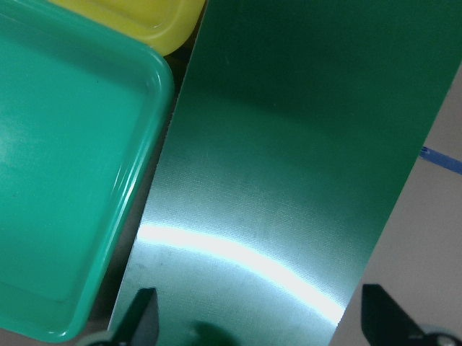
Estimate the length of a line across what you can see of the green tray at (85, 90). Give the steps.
Actual size ≈ 22.6 cm
Edge pixels: (86, 19), (86, 318)
Size in the image = 318 − 19 = 299 px
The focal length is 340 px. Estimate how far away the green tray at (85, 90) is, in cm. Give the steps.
Distance = focal length × actual size / size in the image = 340 × 22.6 / 299 = 25.7 cm
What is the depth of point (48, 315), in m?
0.283
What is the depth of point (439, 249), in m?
0.305
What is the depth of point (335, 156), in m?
0.207
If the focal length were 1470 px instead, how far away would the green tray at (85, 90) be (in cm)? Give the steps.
Distance = focal length × actual size / size in the image = 1470 × 22.6 / 299 = 111.1 cm
